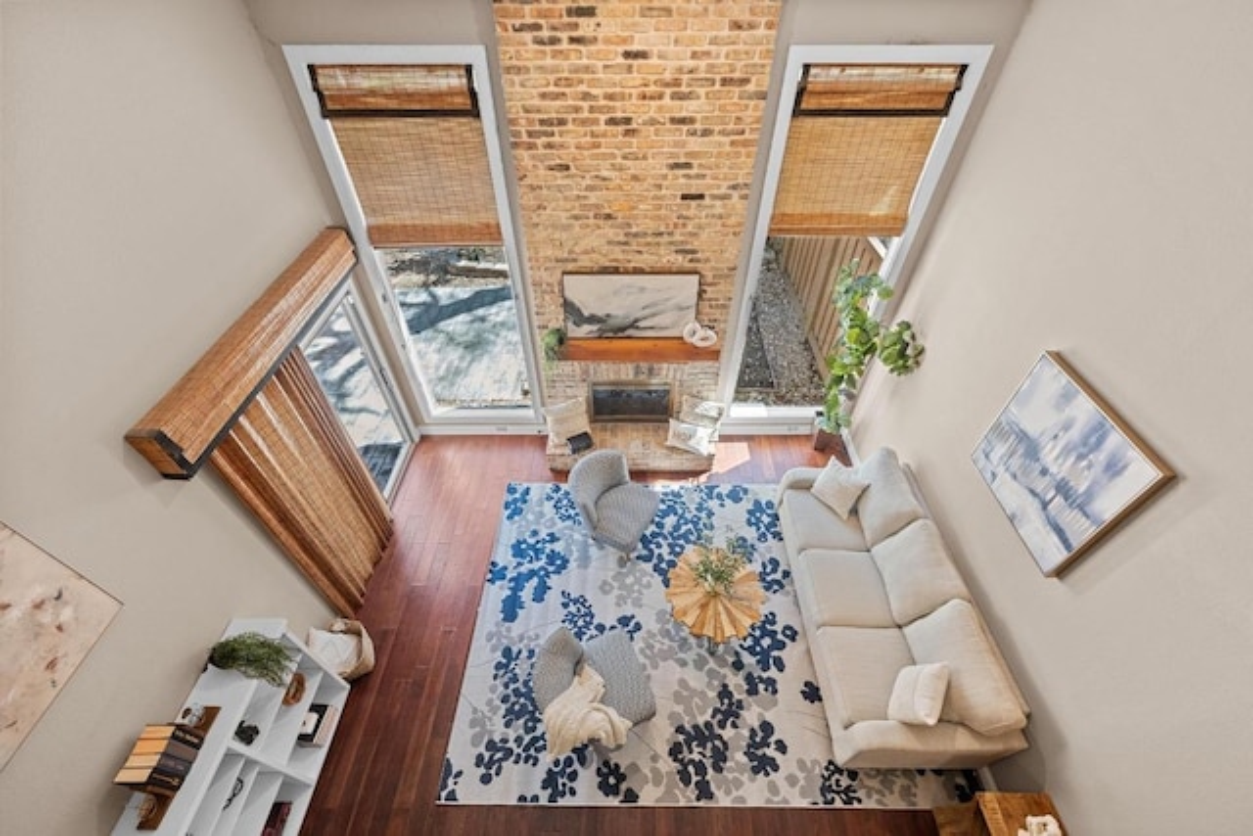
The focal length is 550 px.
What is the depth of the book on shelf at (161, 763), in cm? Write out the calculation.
Opposite edges: (124, 762), (190, 766)
True size ≈ 28.2 cm
Apparent size = √((190 - 124)² + (766 - 762)²) = 66 px
Distance from the camera = focal length · true size / apparent size = 550 · 28.2 / 66 = 235.0 cm
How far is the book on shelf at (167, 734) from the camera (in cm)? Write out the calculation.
Opposite edges: (142, 729), (203, 738)
True size ≈ 27.3 cm
Apparent size = √((203 - 142)² + (738 - 729)²) = 62 px
Distance from the camera = focal length · true size / apparent size = 550 · 27.3 / 62 = 242.2 cm
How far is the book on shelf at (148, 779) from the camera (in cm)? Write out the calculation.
Opposite edges: (115, 776), (182, 781)
True size ≈ 28.1 cm
Apparent size = √((182 - 115)² + (781 - 776)²) = 67 px
Distance from the camera = focal length · true size / apparent size = 550 · 28.1 / 67 = 230.7 cm
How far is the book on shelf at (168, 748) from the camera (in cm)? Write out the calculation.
Opposite edges: (133, 746), (198, 752)
True size ≈ 28.3 cm
Apparent size = √((198 - 133)² + (752 - 746)²) = 65 px
Distance from the camera = focal length · true size / apparent size = 550 · 28.3 / 65 = 239.5 cm
